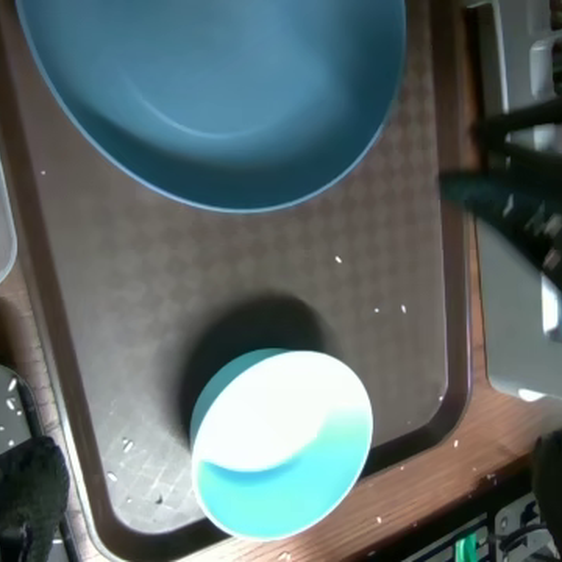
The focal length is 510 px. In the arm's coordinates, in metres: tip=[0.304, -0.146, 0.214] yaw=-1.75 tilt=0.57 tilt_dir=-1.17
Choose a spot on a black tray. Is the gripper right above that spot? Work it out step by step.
Black tray: at (161, 280)
Going straight down, the gripper lands at: (110, 287)
Error right in the picture ~ 0.029 m
Error up in the picture ~ 0.002 m
Picture right, in the arm's axes = (cos(yaw), sin(yaw)) = (cos(-1.75), sin(-1.75)) = (-0.178, -0.984)
Picture up, in the arm's axes = (-sin(yaw), cos(yaw)) = (0.984, -0.178)
Move = error right * picture right + error up * picture up = 0.029 * (-0.178, -0.984) + 0.002 * (0.984, -0.178) = (-0.003, -0.029) m
Goal = tip + move = (0.304, -0.146) + (-0.003, -0.029) = (0.301, -0.175) m
Length of the move = sqrt((-0.003)**2 + (-0.029)**2) = 0.029 m
Lined up (within 0.02 m)? 0.029 >= 0.02, so no
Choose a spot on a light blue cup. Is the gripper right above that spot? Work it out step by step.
Light blue cup: at (269, 497)
Going straight down, the gripper lands at: (110, 287)
Error right in the picture ~ 0.089 m
Error up in the picture ~ -0.143 m
Picture right, in the arm's axes = (cos(yaw), sin(yaw)) = (cos(-1.75), sin(-1.75)) = (-0.178, -0.984)
Picture up, in the arm's axes = (-sin(yaw), cos(yaw)) = (0.984, -0.178)
Move = error right * picture right + error up * picture up = 0.089 * (-0.178, -0.984) + (-0.143) * (0.984, -0.178) = (-0.157, -0.062) m
Goal = tip + move = (0.304, -0.146) + (-0.157, -0.062) = (0.147, -0.208) m
Length of the move = sqrt((-0.157)**2 + (-0.062)**2) = 0.169 m
Lined up (within 0.02 m)? 0.169 >= 0.02, so no
